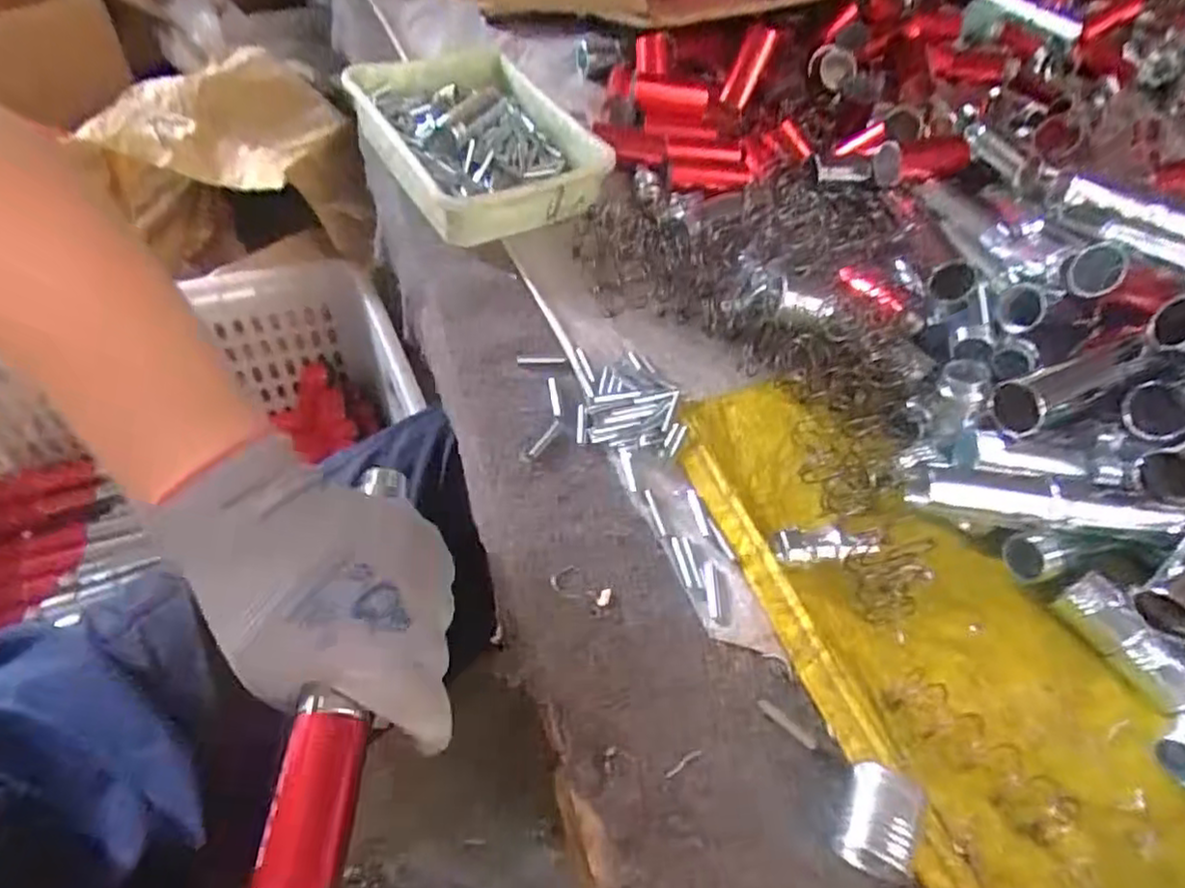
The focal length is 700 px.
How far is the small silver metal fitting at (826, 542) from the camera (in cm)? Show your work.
Edges: (773, 548), (881, 539)
Actual size ~ 5.4 cm
Size in the image = sqrt((881 - 773)**2 + (548 - 539)**2) = 108 px
Depth = focal length * actual size / size in the image = 700 * 5.4 / 108 = 35.0 cm
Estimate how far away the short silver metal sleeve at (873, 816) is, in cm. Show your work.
Edges: (891, 768), (868, 876)
Actual size ~ 4.2 cm
Size in the image = sqrt((891 - 868)**2 + (876 - 768)**2) = 110 px
Depth = focal length * actual size / size in the image = 700 * 4.2 / 110 = 26.7 cm
